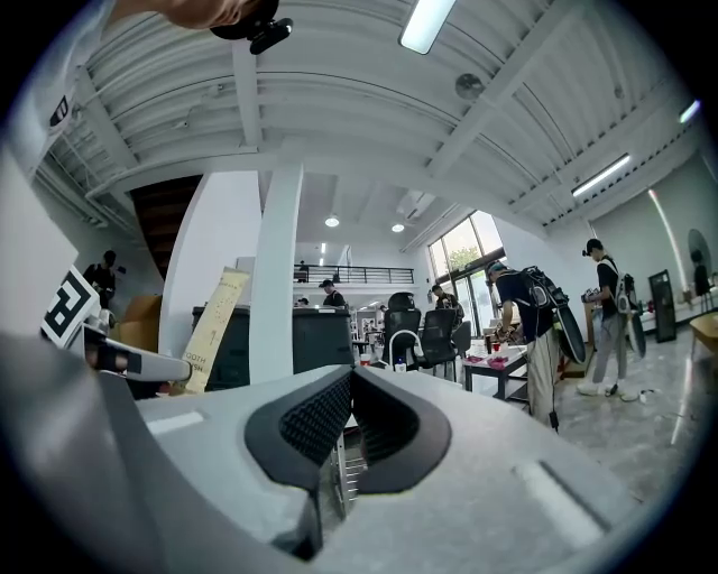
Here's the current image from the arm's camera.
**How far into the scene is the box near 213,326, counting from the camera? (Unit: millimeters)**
About 189 millimeters

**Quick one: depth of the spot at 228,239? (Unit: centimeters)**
About 193.5 centimeters

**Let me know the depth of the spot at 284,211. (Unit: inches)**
About 41.6 inches

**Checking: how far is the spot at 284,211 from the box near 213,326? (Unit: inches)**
About 42.3 inches

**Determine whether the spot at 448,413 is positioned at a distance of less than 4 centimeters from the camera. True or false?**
False

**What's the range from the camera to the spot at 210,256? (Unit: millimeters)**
About 1558 millimeters

